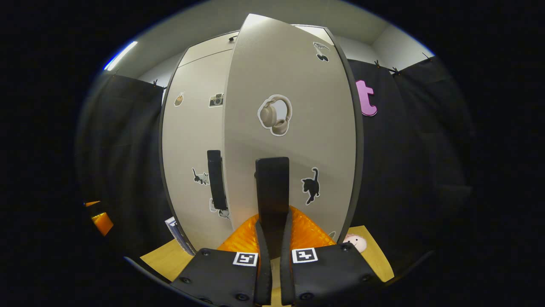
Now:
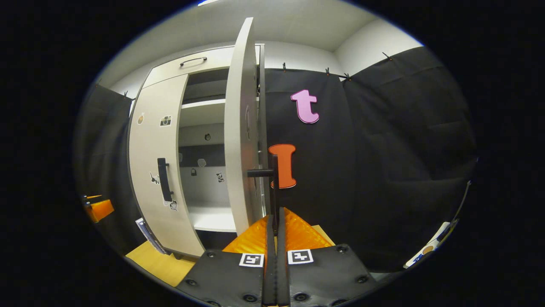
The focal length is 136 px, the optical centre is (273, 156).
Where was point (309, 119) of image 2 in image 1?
[368, 111]
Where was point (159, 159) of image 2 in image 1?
[210, 152]
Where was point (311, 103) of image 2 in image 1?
[369, 95]
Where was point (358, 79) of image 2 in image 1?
[407, 75]
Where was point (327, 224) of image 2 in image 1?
[373, 226]
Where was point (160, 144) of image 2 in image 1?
[210, 128]
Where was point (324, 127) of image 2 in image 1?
[381, 121]
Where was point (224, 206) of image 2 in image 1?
hidden
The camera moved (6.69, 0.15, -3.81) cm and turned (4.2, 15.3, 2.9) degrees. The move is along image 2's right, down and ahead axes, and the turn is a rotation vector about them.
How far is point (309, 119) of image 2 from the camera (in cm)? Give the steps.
Match in image 1: (368, 111)
Lens distortion: too large to triangulate
Depth ≈ 43.4 cm
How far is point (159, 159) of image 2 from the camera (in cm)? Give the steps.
Match in image 1: (210, 152)
Lens distortion: too large to triangulate
Depth ≈ 14.2 cm
